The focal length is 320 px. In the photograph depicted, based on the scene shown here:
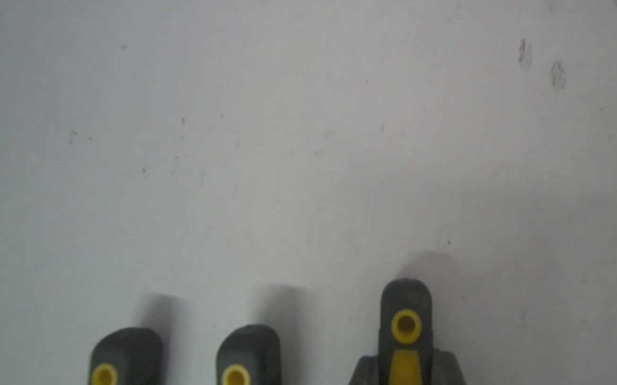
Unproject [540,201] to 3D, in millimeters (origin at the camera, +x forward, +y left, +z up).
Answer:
(90, -75, -3)

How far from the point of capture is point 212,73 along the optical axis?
13.4cm

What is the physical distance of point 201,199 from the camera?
0.127m

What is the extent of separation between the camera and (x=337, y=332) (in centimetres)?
10.5

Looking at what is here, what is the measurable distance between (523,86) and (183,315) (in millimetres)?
140

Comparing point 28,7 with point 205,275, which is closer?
point 205,275

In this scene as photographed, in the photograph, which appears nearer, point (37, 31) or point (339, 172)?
point (339, 172)

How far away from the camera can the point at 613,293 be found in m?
0.080

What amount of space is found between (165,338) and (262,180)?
60 millimetres

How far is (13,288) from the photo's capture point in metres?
0.146

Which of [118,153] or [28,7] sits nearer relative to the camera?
[118,153]

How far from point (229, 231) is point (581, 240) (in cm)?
11.8

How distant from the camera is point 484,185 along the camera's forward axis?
96 mm

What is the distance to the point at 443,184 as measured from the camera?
0.329ft

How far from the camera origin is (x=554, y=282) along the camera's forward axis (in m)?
0.086

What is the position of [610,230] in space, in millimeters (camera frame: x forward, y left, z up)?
(82, -94, -11)

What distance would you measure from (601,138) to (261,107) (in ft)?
0.393

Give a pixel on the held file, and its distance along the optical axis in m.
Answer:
[405, 326], 0.085 m
